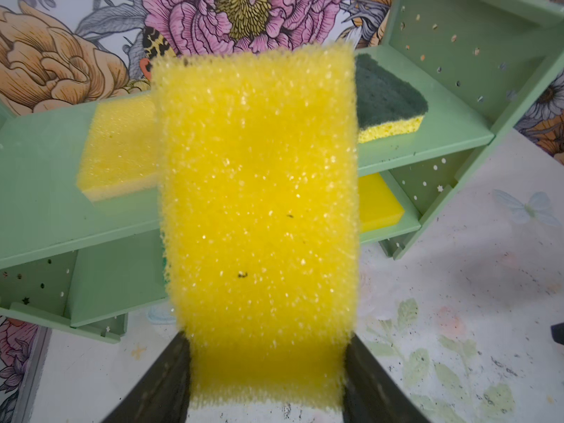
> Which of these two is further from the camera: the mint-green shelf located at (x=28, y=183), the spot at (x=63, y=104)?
The spot at (x=63, y=104)
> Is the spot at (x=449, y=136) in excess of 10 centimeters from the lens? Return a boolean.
True
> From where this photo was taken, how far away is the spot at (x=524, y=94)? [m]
0.204 meters
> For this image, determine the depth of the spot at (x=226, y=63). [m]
0.073 meters
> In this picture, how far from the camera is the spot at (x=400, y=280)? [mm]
443 millimeters
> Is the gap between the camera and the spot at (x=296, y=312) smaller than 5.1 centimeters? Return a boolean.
False
